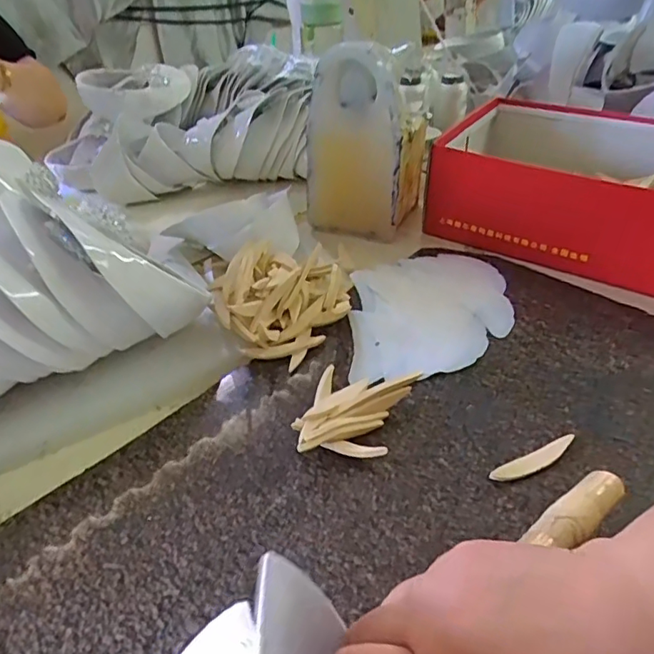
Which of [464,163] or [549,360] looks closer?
[549,360]

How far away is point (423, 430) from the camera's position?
0.40 metres

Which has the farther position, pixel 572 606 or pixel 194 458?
pixel 194 458

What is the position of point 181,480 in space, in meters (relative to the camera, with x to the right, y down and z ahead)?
(-0.098, 0.104, 0.370)

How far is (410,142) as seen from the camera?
0.61 m

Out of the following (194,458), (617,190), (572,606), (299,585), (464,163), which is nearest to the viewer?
(572,606)

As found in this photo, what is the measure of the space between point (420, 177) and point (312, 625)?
58.1 cm

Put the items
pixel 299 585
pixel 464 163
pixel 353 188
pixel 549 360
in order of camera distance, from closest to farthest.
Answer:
pixel 299 585 → pixel 549 360 → pixel 464 163 → pixel 353 188

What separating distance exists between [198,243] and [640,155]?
0.54 m

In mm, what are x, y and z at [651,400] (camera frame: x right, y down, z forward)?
(248, 56, 418)

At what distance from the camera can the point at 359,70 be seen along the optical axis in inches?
21.82

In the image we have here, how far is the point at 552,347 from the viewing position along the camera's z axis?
0.47 meters

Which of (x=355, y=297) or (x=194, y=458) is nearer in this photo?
(x=194, y=458)

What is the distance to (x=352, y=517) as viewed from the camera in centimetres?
34.6

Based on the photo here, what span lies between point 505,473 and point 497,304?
19.9 centimetres

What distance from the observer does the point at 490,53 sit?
123.8 centimetres

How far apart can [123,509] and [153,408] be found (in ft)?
0.34

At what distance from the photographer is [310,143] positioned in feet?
2.06

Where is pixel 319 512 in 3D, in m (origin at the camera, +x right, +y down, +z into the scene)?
(-0.005, 0.119, 0.350)

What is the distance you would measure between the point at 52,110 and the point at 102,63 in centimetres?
145.2

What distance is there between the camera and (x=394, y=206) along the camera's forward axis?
0.62 m

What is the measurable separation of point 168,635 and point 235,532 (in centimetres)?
6.6

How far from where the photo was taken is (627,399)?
420mm
